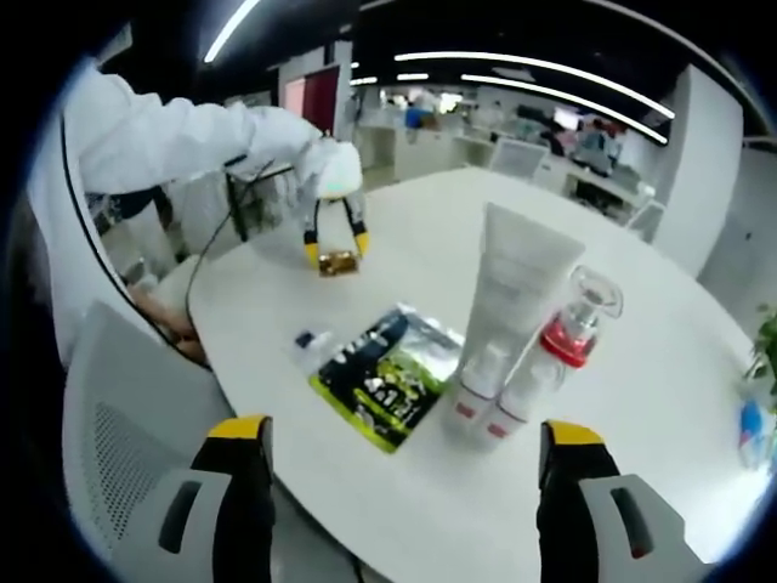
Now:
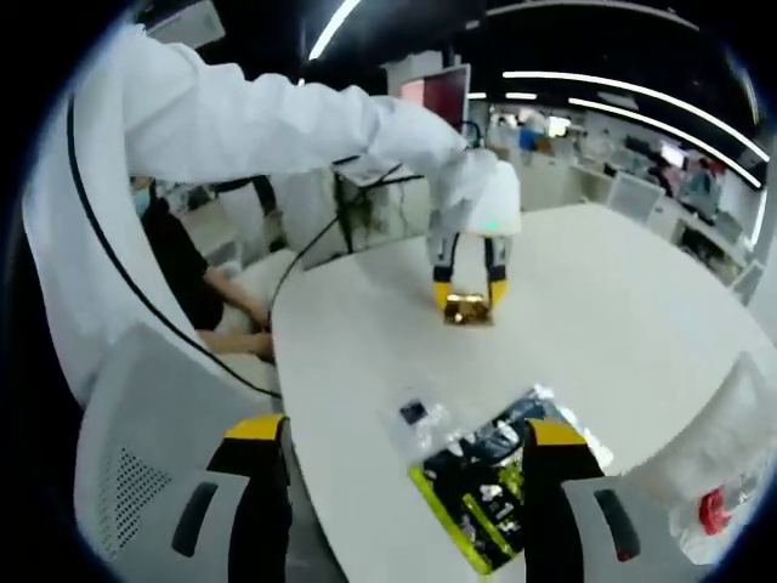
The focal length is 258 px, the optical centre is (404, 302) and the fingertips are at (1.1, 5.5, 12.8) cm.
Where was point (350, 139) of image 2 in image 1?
[235, 143]
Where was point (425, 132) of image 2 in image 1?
[288, 131]
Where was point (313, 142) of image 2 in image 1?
[209, 149]
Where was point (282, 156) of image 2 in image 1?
[187, 163]
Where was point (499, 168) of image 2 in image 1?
[340, 147]
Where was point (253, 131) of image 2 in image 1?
[166, 147]
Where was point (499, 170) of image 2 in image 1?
[342, 150]
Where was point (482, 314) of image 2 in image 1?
[352, 265]
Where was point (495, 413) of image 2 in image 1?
[367, 327]
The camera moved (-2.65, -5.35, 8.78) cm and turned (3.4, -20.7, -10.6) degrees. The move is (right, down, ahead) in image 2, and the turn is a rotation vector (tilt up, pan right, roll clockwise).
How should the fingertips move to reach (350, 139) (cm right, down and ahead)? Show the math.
Same point in image 1: (235, 143)
Lens distortion: too large to triangulate
Estimated depth ~ 20.2 cm
Right of the camera ~ -5.1 cm
Down from the camera ~ -15.4 cm
Offset = (right, down, depth) - fingertips = (-5.1, -15.4, 20.2) - (1.1, 5.5, 12.8) = (-6.2, -20.9, 7.4) cm
Between the fingers? no
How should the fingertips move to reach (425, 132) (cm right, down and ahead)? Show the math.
Same point in image 1: (288, 131)
Lens distortion: too large to triangulate
Estimated depth ~ 21.6 cm
Right of the camera ~ 2.1 cm
Down from the camera ~ -17.0 cm
Offset = (right, down, depth) - fingertips = (2.1, -17.0, 21.6) - (1.1, 5.5, 12.8) = (1.0, -22.5, 8.8) cm
Between the fingers? no
